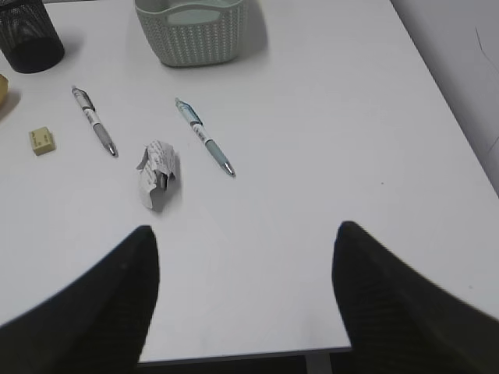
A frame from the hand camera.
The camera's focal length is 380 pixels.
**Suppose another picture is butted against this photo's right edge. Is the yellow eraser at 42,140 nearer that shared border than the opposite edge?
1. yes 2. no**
2

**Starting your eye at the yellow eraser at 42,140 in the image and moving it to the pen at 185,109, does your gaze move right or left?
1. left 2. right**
2

